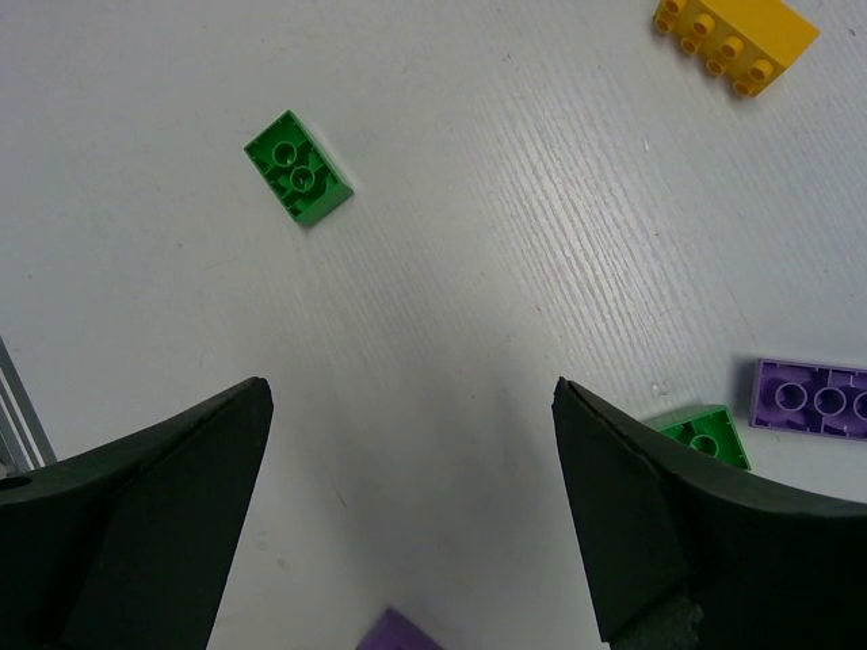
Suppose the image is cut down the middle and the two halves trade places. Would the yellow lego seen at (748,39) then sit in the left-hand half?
Yes.
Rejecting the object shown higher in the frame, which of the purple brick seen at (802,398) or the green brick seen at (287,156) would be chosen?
The purple brick.
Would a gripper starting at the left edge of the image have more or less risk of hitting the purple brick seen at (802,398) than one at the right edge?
Less.
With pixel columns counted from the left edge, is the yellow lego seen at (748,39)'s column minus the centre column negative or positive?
Positive.
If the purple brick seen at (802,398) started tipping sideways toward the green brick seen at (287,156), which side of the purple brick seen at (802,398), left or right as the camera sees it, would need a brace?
Left.
